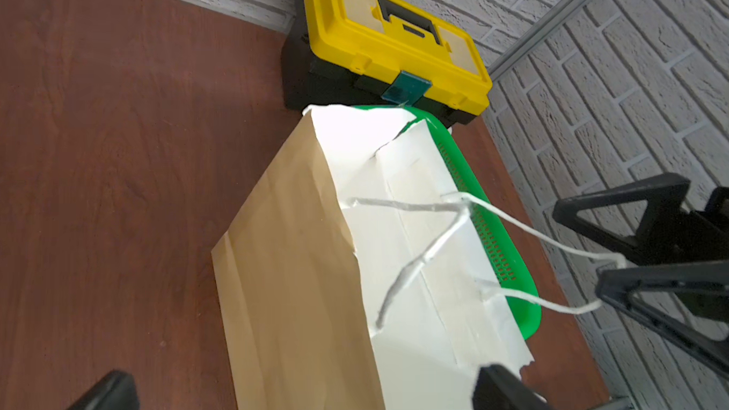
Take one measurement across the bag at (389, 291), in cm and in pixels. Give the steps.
Actual size ≈ 27.2 cm
Opposite edges: (223, 320), (493, 274)
Size in the image = √((493 - 223)² + (320 - 274)²) = 274 px
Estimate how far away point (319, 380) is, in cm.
24.4
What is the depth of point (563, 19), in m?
0.830
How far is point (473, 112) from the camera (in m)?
0.662
